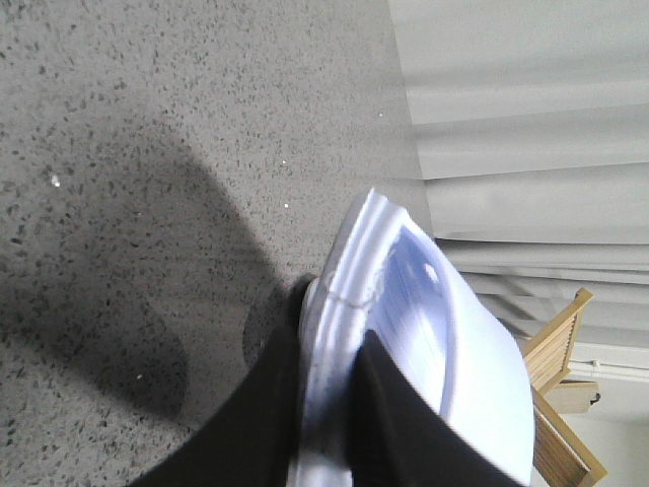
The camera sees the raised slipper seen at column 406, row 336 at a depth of 16.2 cm.
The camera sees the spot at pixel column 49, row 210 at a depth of 15.5 cm.
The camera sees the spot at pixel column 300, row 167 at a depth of 33.7 cm.
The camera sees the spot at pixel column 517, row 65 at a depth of 61.9 cm.
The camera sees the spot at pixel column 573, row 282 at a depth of 104.2 cm.
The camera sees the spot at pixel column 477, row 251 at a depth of 102.2 cm.
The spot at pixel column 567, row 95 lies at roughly 62.0 cm from the camera.
